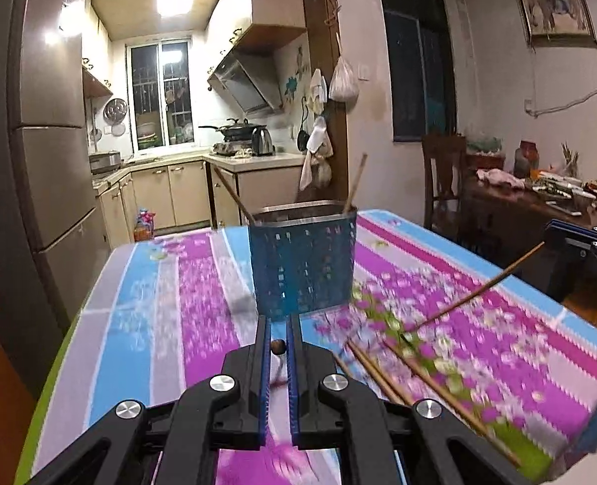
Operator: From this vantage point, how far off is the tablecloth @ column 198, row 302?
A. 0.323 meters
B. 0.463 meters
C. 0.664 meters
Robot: B
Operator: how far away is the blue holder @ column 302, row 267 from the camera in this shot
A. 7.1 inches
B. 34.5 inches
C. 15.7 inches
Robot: C
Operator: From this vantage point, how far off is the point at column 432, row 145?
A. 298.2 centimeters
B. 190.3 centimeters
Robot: B
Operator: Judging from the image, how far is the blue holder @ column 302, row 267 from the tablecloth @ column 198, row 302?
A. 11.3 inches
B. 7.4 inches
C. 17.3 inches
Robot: B
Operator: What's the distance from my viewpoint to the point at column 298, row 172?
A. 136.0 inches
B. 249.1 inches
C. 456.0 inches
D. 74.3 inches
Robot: D
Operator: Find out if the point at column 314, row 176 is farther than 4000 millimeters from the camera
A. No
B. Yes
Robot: A
